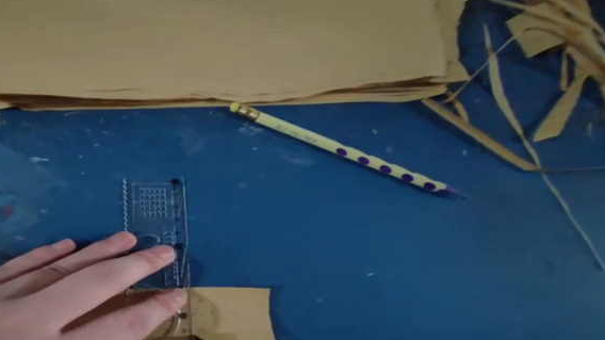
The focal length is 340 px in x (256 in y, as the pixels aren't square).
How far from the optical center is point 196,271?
170mm

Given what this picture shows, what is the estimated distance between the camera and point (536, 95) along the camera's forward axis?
0.354m

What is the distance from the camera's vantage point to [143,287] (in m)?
0.150

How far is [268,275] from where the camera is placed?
18.7 cm

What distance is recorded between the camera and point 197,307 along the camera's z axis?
0.160m

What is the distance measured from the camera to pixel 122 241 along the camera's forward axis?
0.151 metres

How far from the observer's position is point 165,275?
0.159 m

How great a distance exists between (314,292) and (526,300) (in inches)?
5.26

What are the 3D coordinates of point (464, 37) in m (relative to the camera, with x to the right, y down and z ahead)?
(0.098, -0.112, 0.358)

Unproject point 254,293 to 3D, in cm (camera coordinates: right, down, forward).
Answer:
(-1.7, 8.1, 17.0)

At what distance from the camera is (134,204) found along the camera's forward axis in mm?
174

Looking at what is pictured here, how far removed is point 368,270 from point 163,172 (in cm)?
13.9

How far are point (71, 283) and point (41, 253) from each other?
4.4cm

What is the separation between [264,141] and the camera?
0.236m

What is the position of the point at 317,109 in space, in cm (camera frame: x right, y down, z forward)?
(0.6, -4.8, 26.5)

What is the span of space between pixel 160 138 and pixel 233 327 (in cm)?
14.9
